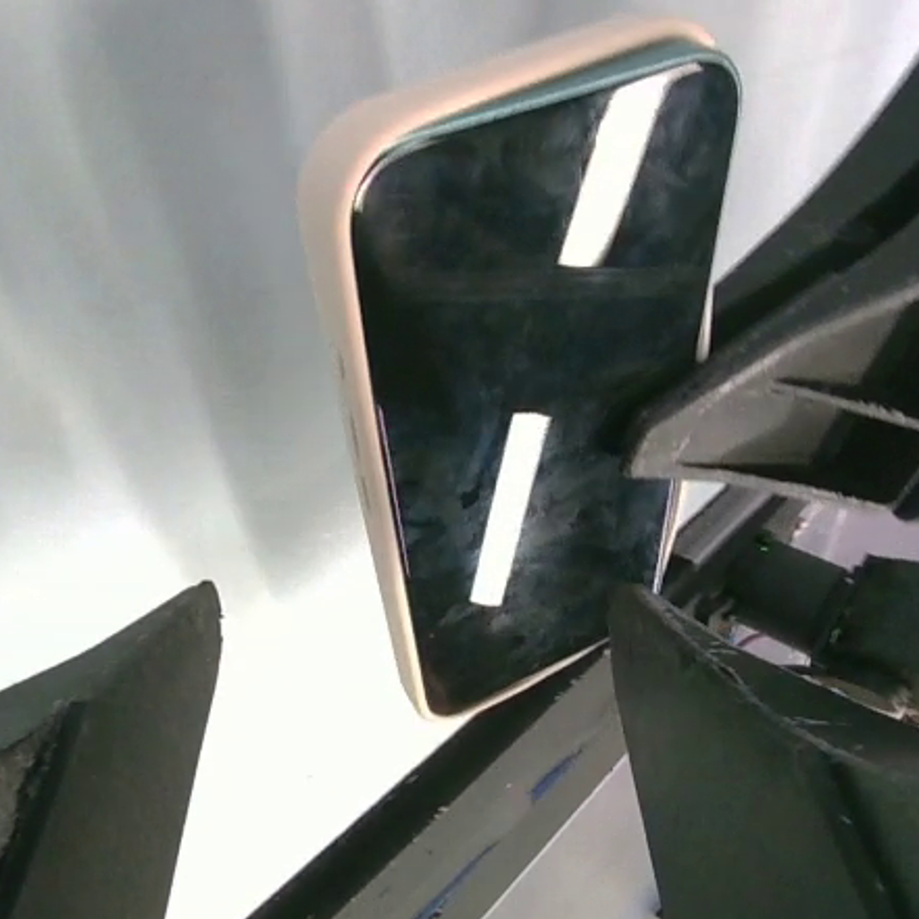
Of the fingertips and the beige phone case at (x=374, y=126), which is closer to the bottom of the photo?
The fingertips are closer to the bottom edge than the beige phone case at (x=374, y=126).
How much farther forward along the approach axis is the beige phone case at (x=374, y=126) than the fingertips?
Looks like 3.2 centimeters.
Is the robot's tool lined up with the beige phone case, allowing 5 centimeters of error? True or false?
false
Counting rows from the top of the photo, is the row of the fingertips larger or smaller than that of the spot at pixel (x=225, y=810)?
The row number is smaller for the fingertips.
